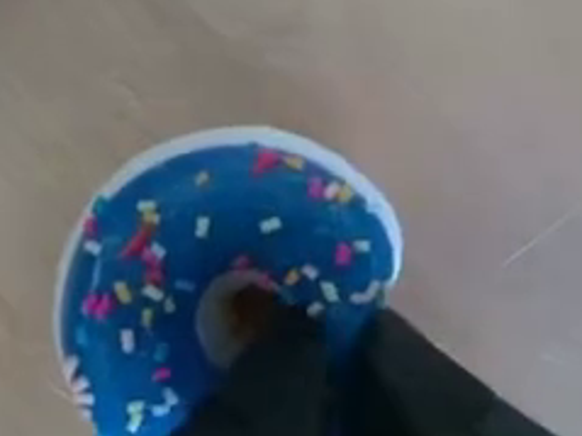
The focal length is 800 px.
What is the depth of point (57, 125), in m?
0.112
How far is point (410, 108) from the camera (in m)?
0.113
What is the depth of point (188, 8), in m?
0.111
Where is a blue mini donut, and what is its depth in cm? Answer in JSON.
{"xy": [232, 213], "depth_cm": 9.6}
